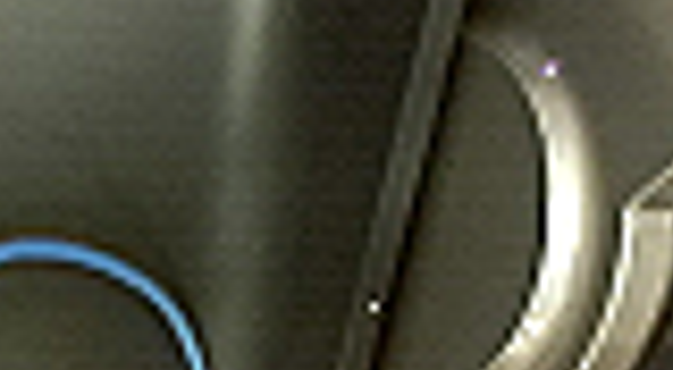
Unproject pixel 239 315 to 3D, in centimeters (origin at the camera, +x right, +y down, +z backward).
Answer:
(-2.9, 3.9, -22.1)

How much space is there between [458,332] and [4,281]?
0.381 ft

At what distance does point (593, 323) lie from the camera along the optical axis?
0.169 meters

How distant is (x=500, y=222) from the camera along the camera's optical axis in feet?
0.611

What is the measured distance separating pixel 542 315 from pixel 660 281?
0.087 feet

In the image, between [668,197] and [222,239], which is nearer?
[668,197]

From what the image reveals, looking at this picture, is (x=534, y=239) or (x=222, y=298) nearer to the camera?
(x=534, y=239)

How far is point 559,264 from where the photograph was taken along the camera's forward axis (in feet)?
0.565

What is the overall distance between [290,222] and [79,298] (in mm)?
62

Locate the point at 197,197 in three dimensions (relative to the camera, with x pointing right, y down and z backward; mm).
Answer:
(-40, 4, -214)

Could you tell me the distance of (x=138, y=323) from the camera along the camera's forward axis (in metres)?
0.210

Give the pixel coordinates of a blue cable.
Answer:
(172, 315)

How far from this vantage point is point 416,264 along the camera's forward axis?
21.0 centimetres

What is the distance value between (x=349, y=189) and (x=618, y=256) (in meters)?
0.073

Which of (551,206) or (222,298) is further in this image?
(222,298)

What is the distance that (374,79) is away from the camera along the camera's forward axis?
205mm

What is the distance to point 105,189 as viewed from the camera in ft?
0.661

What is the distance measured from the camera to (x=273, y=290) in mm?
220
